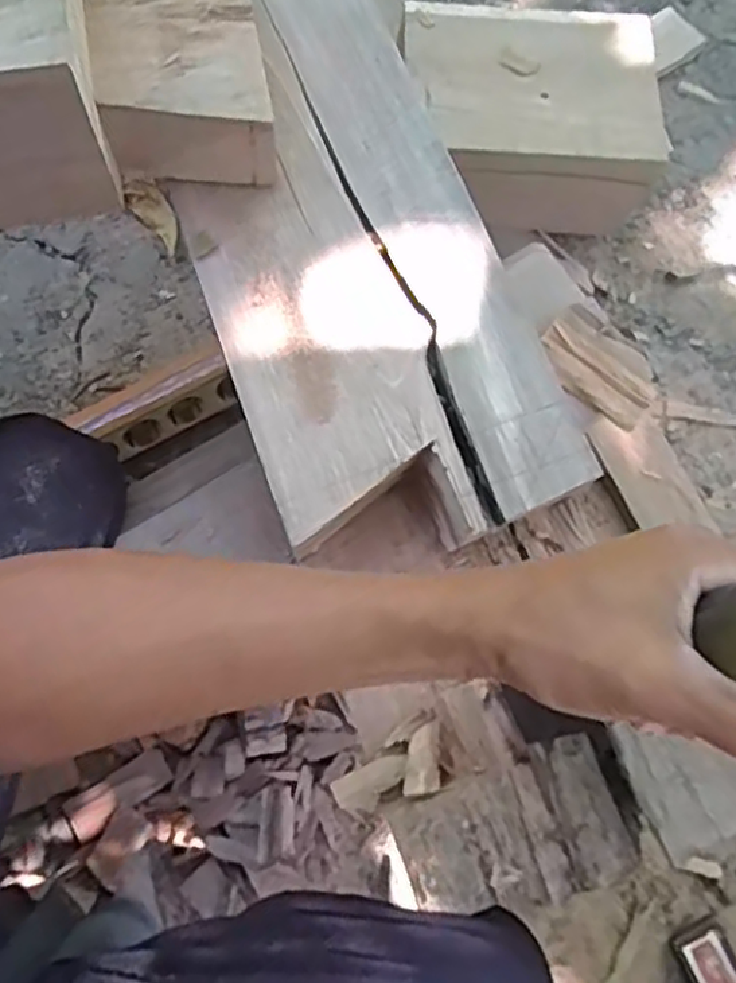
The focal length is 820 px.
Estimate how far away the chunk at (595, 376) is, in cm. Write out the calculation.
Edge pixels: (547, 325), (659, 417)
True span ≈ 11.0 cm
Span in pixels = √((659 − 547)² + (417 − 325)²) = 145 px
Depth = focal length × true span ÷ span in pixels = 820 × 11.0 ÷ 145 = 62.2 cm
